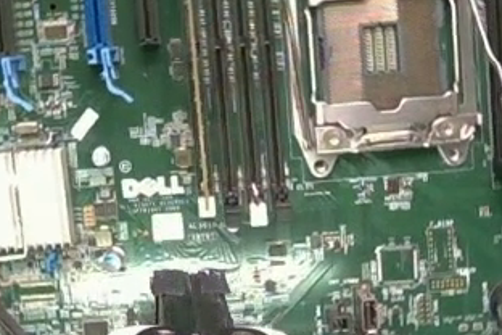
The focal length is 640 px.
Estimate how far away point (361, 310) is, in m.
0.267
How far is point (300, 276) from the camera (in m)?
0.273
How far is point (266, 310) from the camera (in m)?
0.275
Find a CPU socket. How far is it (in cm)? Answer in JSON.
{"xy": [378, 31], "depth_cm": 26.3}
